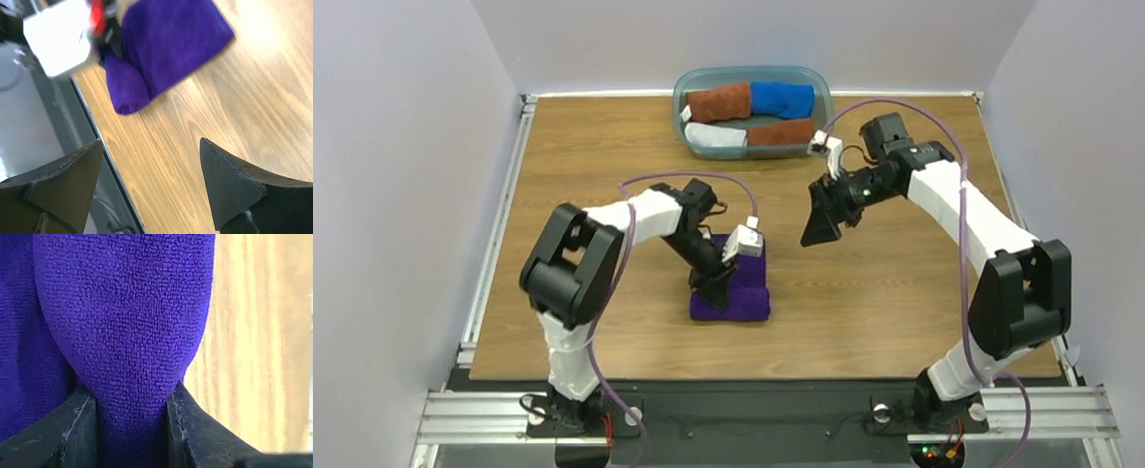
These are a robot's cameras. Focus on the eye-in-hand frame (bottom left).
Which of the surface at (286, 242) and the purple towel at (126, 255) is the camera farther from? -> the surface at (286, 242)
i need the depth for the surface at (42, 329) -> ~14.4 centimetres
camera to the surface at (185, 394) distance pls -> ~12.2 centimetres
